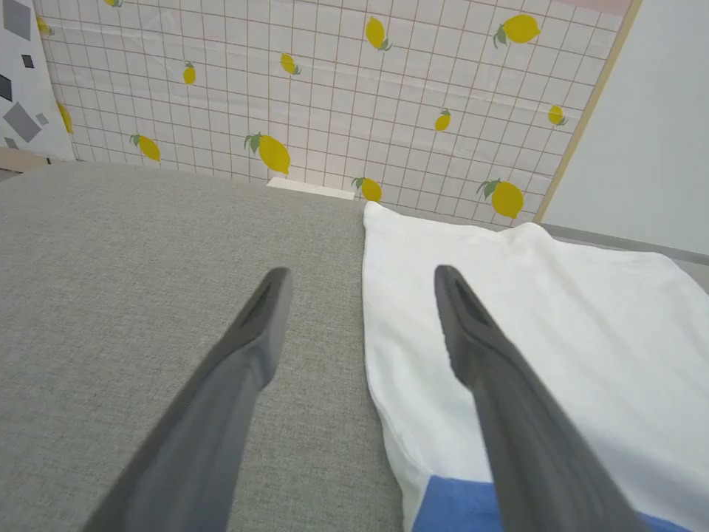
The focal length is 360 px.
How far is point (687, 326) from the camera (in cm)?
29.0
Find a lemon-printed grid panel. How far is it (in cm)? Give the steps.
Position in the image: (320, 89)
Endpoints: (69, 114), (583, 114)
Size in pixels = 583 - 69 = 514 px
Physical size ≈ 125.7 cm
Distance = focal length * physical size / size in pixels = 360 * 125.7 / 514 = 88.0 cm
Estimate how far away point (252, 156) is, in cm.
92.9
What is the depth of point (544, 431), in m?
0.061
